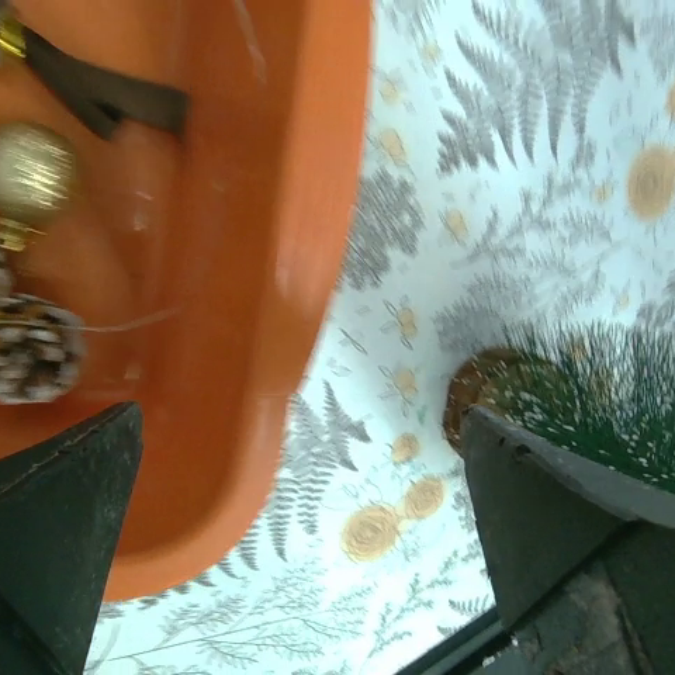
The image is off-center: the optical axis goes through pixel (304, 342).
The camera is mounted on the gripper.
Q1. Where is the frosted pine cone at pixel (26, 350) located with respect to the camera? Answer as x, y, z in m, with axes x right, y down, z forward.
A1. (-0.106, 0.003, 0.207)

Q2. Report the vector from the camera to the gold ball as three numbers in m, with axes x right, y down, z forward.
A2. (-0.101, -0.065, 0.199)

